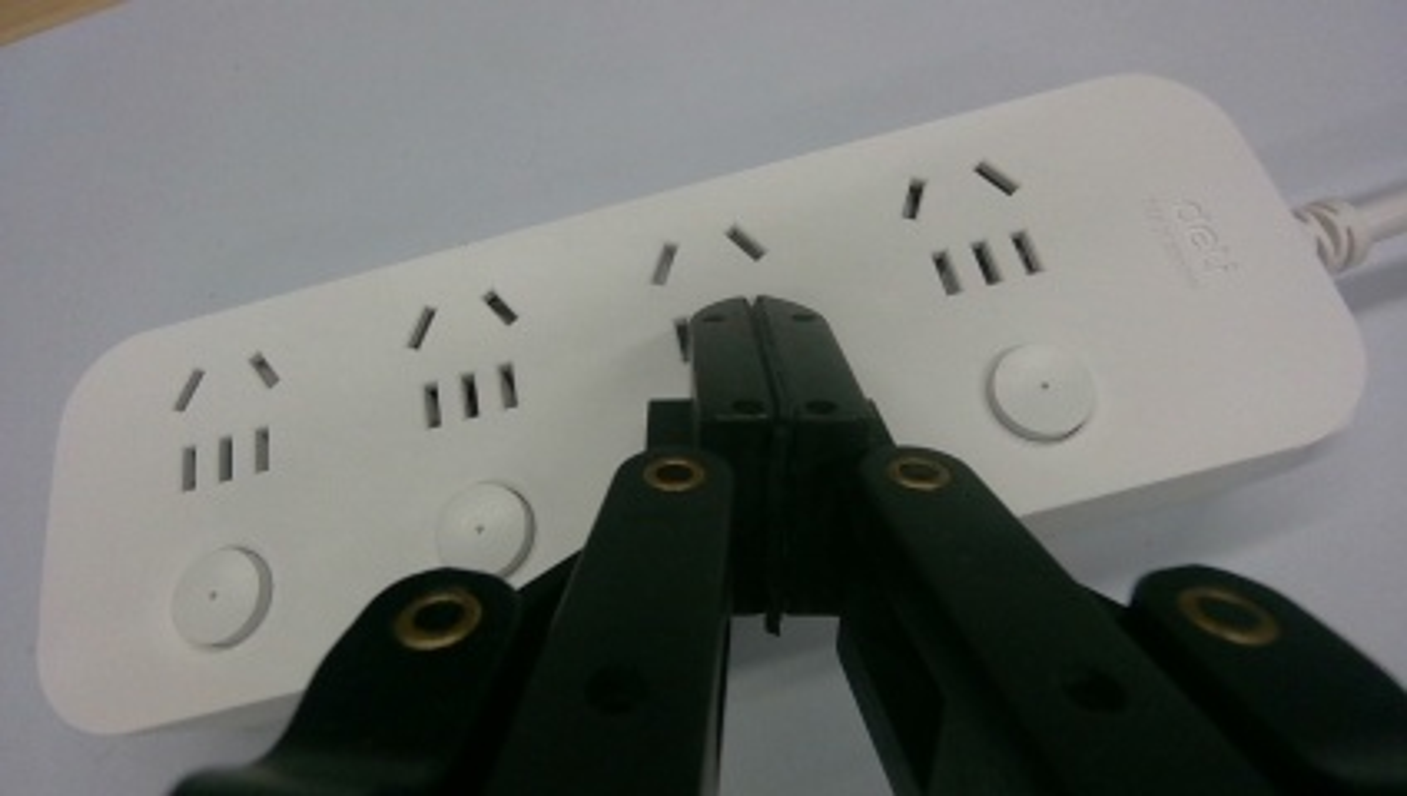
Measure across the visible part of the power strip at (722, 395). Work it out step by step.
Real span: about 20.0 cm
Opposite edges: (49, 570), (1308, 244)
Span in pixels = sqrt((1308 - 49)^2 + (570 - 244)^2) = 1301 px
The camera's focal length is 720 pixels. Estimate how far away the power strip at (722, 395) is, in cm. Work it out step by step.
Depth = focal length * real span / span in pixels = 720 * 20.0 / 1301 = 11.1 cm
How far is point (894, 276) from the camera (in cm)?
11.3
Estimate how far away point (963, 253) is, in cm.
11.3
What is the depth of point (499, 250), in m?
0.123
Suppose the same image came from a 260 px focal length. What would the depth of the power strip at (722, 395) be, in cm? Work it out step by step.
Depth = focal length * real span / span in pixels = 260 * 20.0 / 1301 = 4.0 cm
